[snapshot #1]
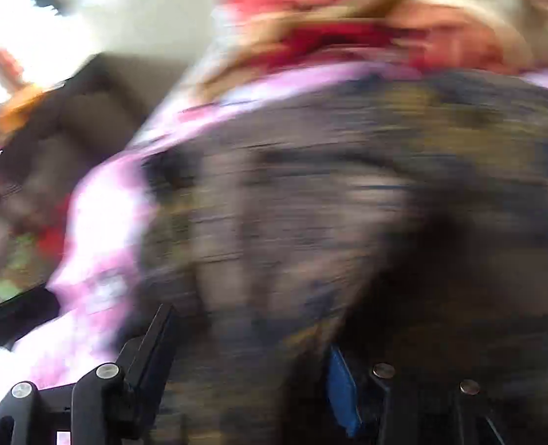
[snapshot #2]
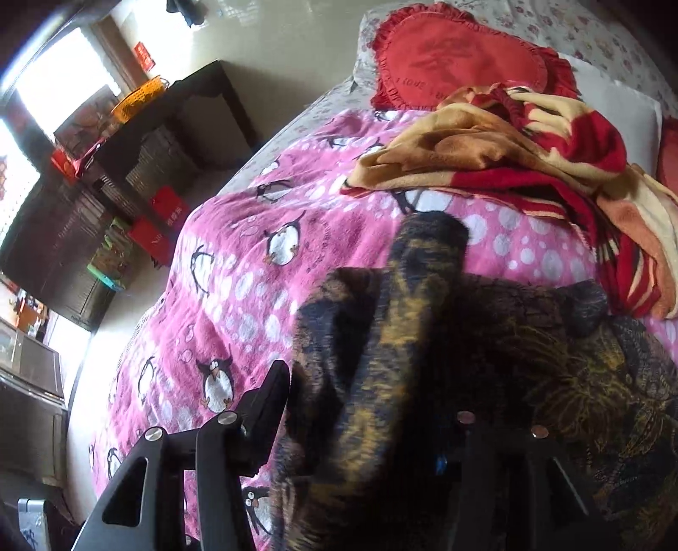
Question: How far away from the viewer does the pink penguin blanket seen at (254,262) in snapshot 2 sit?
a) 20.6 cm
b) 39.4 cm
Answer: a

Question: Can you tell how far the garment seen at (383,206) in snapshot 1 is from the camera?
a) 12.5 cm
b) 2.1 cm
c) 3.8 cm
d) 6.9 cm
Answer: a

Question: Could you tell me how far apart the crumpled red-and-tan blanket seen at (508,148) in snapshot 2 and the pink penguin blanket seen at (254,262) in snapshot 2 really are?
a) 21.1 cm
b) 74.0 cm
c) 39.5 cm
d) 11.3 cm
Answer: a

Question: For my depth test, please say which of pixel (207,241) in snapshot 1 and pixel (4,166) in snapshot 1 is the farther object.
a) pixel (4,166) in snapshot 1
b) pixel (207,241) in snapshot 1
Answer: a

